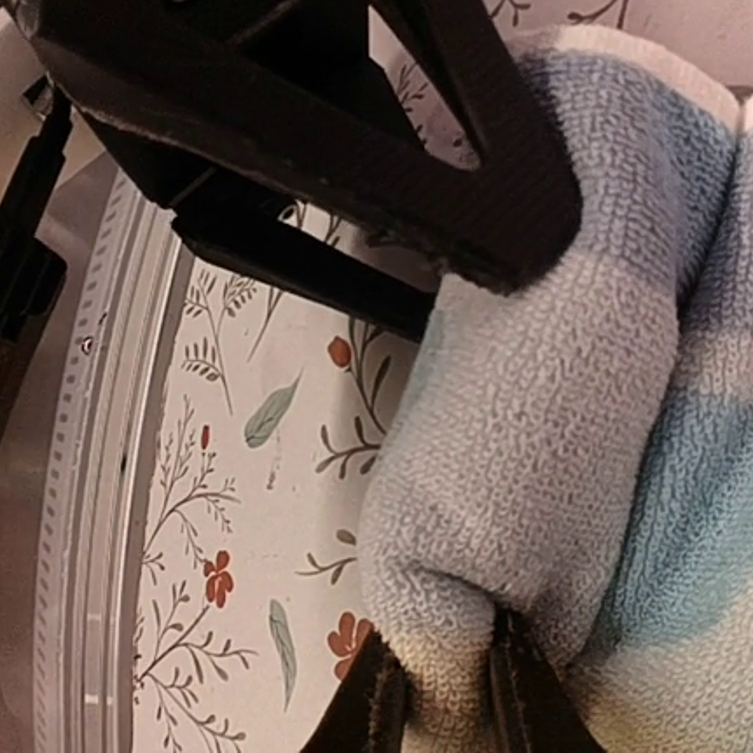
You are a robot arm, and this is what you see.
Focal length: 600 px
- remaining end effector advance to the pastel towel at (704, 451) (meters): 0.009
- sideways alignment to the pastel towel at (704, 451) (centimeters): 4.1 right
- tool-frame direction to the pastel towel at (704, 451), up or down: up
